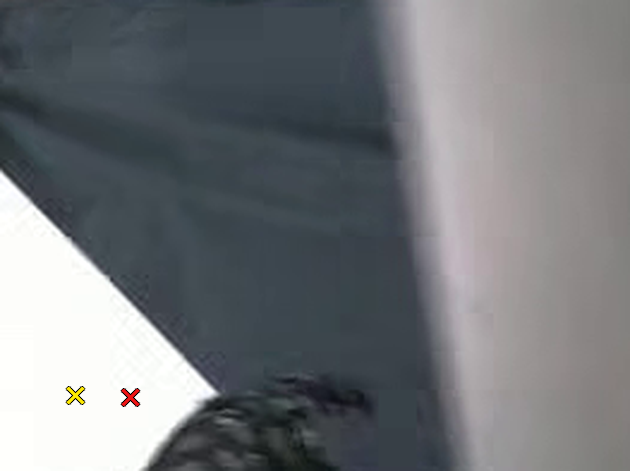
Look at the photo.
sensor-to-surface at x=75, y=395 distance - 26.3cm
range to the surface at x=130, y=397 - 25.8cm
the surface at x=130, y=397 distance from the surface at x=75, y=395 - 1.6cm
